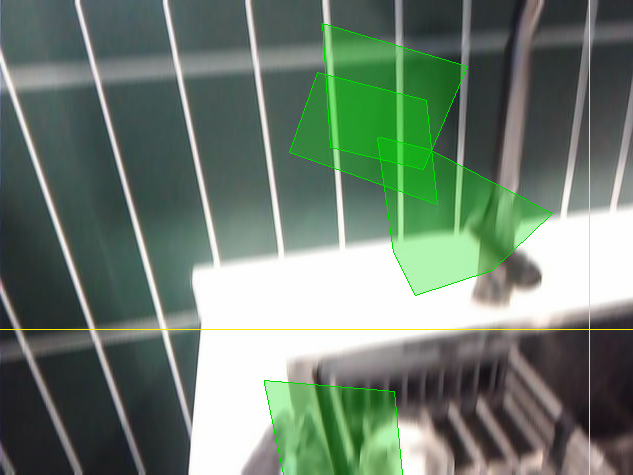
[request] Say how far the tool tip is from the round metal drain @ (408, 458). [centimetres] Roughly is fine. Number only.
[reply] 39
